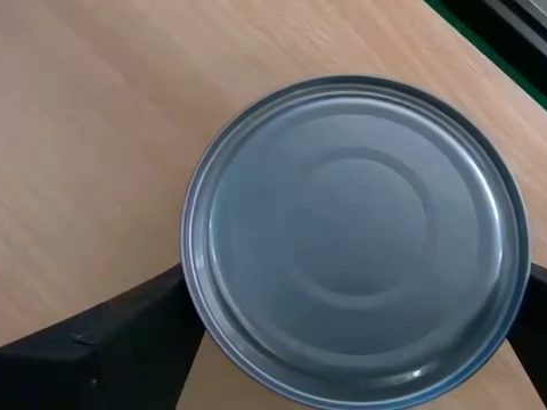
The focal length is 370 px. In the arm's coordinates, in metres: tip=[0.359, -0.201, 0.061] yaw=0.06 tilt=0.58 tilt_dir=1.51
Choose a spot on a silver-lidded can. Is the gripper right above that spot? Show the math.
Silver-lidded can: pixel (353, 232)
Spot straight below the gripper: (350, 269)
Error right in the picture ≈ -0.004 m
Error up in the picture ≈ 0.007 m
Picture right, in the arm's axes = (cos(yaw), sin(yaw)) = (cos(0.06), sin(0.06)) = (0.998, 0.060)
Picture up, in the arm's axes = (-sin(yaw), cos(yaw)) = (-0.060, 0.998)
Move = error right × picture right + error up × picture up = -0.004 × (0.998, 0.060) + 0.007 × (-0.060, 0.998) = (-0.004, 0.007) m
Goal = tip + move = (0.359, -0.201) + (-0.004, 0.007) = (0.355, -0.194) m
Length of the move = √((-0.004)² + 0.007²) = 0.008 m
Lined up (within 0.02 m)? 0.008 < 0.02, so yes
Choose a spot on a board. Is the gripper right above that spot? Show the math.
Board: pixel (62, 114)
Spot straight below the gripper: (350, 269)
Error right in the picture ≈ -0.101 m
Error up in the picture ≈ 0.054 m
Picture right, in the arm's axes = (cos(yaw), sin(yaw)) = (cos(0.06), sin(0.06)) = (0.998, 0.060)
Picture up, in the arm's axes = (-sin(yaw), cos(yaw)) = (-0.060, 0.998)
Move = error right × picture right + error up × picture up = -0.101 × (0.998, 0.060) + 0.054 × (-0.060, 0.998) = (-0.104, 0.048) m
Goal = tip + move = (0.359, -0.201) + (-0.104, 0.048) = (0.255, -0.153) m
Length of the move = √((-0.104)² + 0.048²) = 0.115 m
Lined up (within 0.02 m)? 0.115 ≥ 0.02, so no
